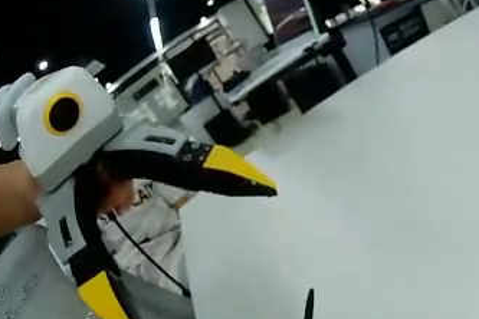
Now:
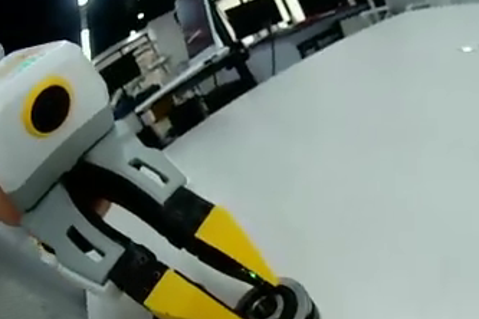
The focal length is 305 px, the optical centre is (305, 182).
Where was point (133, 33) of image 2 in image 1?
[203, 20]
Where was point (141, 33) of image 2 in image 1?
[212, 19]
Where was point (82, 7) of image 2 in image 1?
out of view
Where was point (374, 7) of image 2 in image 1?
out of view
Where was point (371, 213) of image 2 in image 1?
out of view
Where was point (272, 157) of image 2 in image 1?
[419, 167]
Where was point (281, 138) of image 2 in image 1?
[420, 143]
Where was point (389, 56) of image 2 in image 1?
out of view
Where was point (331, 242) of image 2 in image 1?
out of view
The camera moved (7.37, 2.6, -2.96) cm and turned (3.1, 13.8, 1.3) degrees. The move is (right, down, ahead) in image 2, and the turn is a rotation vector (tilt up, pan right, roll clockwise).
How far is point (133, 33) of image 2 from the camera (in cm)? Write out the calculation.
In image 1: (203, 20)
Lens distortion: too large to triangulate
Depth by eye ≈ 393.0 cm
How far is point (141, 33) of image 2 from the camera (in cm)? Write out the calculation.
In image 1: (212, 19)
Lens distortion: too large to triangulate
Depth by eye ≈ 392.3 cm
